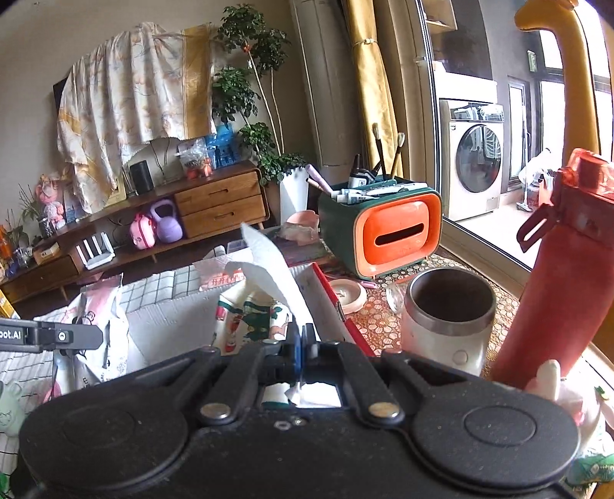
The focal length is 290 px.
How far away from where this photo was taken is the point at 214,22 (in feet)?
4.165

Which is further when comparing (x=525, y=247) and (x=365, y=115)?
(x=365, y=115)

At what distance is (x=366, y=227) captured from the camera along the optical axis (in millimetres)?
414

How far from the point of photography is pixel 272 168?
157.9 centimetres

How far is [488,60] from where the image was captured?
1.301 metres

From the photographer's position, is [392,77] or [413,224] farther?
[392,77]

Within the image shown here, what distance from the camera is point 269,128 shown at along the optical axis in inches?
64.68

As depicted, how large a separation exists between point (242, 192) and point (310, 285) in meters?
1.358

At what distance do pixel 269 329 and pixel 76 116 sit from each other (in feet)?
6.476

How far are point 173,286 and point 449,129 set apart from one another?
1.616 meters

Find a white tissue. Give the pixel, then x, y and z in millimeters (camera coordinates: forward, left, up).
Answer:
[269, 269], at (151, 17, -4)

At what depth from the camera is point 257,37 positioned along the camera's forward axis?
1.256 m

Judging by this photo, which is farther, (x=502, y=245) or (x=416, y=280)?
(x=502, y=245)

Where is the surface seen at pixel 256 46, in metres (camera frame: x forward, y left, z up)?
(1.296, 0.258, 1.242)

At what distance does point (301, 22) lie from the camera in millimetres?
1205

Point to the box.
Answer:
(326, 292)

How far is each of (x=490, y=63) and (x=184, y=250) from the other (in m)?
2.538

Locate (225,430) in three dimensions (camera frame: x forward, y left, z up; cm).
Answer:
(4.9, 1.6, -3.4)

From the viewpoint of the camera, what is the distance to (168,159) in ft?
5.546
